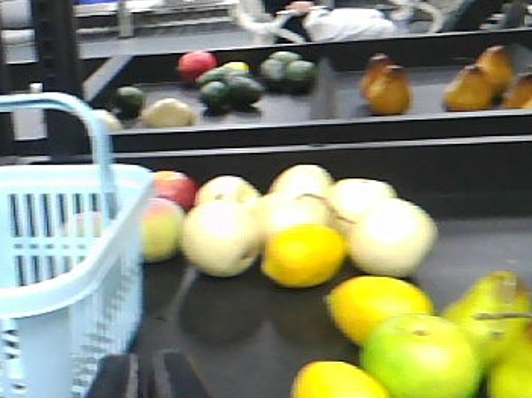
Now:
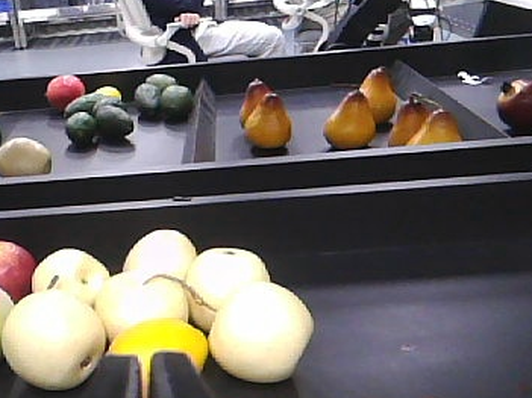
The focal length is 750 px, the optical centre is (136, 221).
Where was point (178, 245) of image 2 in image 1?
[319, 175]
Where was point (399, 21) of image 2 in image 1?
[515, 11]
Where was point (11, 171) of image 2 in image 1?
[160, 126]
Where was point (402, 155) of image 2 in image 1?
[518, 116]
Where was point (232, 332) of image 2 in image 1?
[368, 235]
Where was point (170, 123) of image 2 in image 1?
[293, 94]
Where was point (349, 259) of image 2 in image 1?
[464, 200]
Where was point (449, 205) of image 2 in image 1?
out of view
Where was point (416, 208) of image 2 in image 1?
[526, 157]
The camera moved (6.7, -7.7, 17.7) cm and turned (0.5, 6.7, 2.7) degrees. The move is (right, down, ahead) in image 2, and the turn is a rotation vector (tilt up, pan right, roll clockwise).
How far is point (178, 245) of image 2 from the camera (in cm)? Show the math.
Same point in image 1: (319, 175)
Lens distortion: small
With the camera's turn undone = (319, 175) rotated by (-0.5, -6.7, -2.7) degrees = (226, 176)
Shift in y = 176 - 245 = -69 px
Pixels from centre = 176 - 221 = -45 px
Depth = (focal length * move down - pixels from centre * move ahead) / shift = (750 * (-7.7) - (-45) * 17.7) / (-69) = (-5775 - (-796.5)) / (-69) = -4978.5 / (-69) = 72.2 cm
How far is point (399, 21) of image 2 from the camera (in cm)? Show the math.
Same point in image 1: (515, 11)
Lens distortion: small
With the camera's turn undone = (515, 11) rotated by (-0.5, -6.7, -2.7) degrees = (400, 13)
Shift in y = 13 - 21 = -8 px, too small to triangulate
Depth by eye: about 246.5 cm
